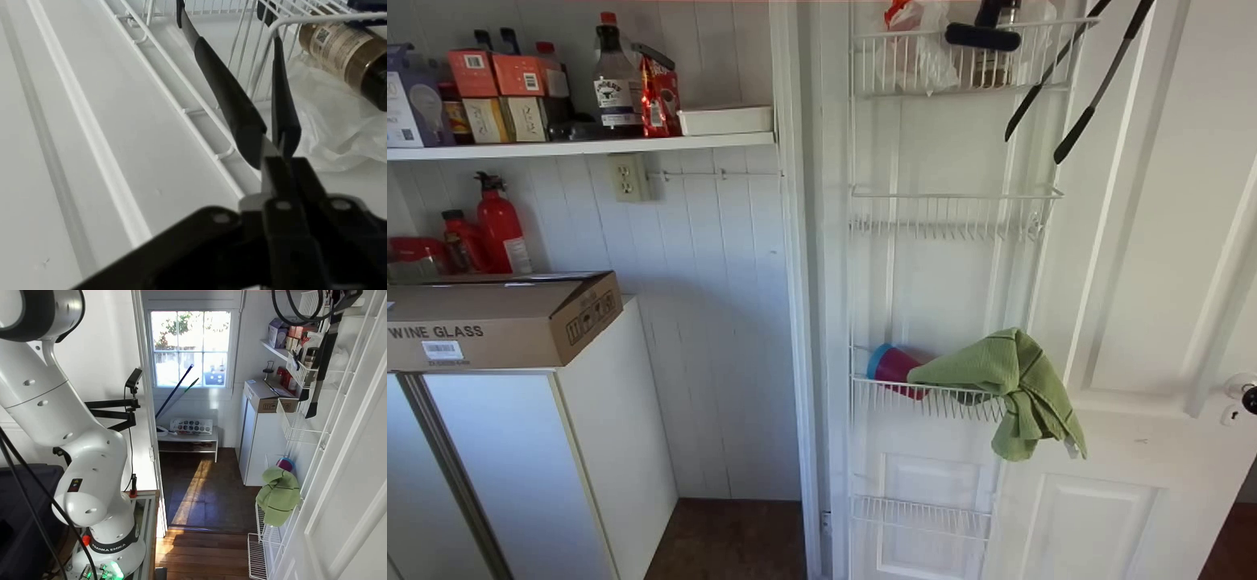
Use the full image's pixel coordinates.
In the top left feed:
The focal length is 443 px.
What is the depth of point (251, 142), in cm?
19.5
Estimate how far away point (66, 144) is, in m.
0.35
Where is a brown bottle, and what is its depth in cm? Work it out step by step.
Pixel: (348, 55)
Opposite edges: (344, 81), (376, 34)
Span in the image = sqrt((376 - 344)^2 + (81 - 34)^2) = 57 px
Physical span ≈ 4.2 cm
Distance from the camera = focal length * physical span / span in the image = 443 * 4.2 / 57 = 32.6 cm
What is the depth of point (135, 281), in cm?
9.6
